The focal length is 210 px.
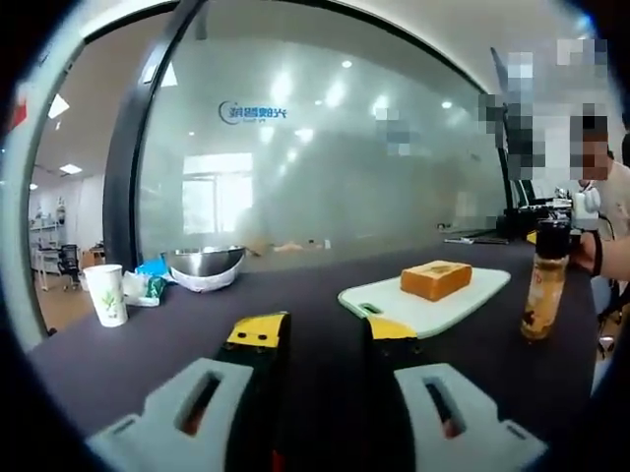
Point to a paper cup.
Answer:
[105, 293]

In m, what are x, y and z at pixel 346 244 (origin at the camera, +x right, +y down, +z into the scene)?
(0.093, 0.056, 0.748)

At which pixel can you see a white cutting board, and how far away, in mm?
[463,299], 232 mm

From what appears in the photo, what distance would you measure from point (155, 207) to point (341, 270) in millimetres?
610

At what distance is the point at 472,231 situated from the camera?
1070mm

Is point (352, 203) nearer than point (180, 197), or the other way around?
point (180, 197)

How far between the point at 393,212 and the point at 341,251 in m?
0.285

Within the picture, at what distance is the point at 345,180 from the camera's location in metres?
0.746

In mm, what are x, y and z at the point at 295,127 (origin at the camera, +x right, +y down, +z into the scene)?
(-90, -363, 678)

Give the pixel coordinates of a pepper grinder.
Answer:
(544, 285)

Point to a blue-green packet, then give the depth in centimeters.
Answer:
[153, 285], 30.9 centimeters

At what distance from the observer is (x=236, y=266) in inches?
15.97

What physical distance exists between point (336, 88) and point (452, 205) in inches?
33.48

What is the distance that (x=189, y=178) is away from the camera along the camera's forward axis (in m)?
0.548

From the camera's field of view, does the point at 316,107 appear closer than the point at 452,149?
Yes

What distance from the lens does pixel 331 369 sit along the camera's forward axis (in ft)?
0.512

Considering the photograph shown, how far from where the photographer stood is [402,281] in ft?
1.067

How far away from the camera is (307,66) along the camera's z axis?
69.4cm

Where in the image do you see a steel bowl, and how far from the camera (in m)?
[204,265], 0.353 m

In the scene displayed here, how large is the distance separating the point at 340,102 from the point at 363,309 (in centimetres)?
79.1

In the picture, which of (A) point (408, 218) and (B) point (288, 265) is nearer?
(B) point (288, 265)

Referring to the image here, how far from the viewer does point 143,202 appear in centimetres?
48.3
